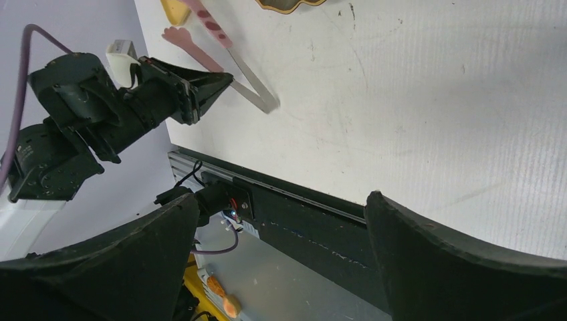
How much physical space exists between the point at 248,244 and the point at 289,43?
46.0 centimetres

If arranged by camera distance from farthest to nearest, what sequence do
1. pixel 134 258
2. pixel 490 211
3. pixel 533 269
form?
pixel 490 211 > pixel 134 258 > pixel 533 269

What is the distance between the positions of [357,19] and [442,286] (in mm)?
297

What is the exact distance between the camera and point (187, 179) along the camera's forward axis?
804 millimetres

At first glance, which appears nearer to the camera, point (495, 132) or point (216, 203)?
point (495, 132)

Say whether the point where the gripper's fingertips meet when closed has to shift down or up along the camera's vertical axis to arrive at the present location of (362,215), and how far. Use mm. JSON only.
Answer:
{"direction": "down", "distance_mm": 54}

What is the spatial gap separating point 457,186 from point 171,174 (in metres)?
0.802

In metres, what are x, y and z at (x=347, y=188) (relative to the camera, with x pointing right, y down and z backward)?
(0.086, 0.034, -0.392)

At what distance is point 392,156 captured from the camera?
32.8 cm

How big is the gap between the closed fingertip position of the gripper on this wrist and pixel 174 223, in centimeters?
5.4

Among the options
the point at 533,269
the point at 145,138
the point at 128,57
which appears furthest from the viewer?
the point at 145,138

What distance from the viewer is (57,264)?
0.060m

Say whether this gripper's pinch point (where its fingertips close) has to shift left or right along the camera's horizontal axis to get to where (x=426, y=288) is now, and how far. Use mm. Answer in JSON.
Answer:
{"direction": "right", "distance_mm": 44}

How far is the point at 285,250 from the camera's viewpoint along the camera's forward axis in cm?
55.8

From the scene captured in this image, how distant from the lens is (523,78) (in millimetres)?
224

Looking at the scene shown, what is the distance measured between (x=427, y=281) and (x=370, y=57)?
27.3 centimetres

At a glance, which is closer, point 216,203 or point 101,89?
point 101,89

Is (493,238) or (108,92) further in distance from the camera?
(108,92)

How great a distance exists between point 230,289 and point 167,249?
2.725ft

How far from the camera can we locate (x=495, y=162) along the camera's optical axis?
0.256 metres

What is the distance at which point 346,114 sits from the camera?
1.168 feet

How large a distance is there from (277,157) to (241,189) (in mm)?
155

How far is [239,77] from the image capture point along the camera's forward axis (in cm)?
48.7

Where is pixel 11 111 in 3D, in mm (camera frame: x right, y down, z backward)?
(-583, -111, -611)

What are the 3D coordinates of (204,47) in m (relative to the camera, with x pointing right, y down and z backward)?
(-0.148, -0.216, -0.536)

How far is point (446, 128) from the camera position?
0.908 ft

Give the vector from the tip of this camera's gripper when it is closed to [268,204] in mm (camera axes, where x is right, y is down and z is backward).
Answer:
(-28, 62, -403)
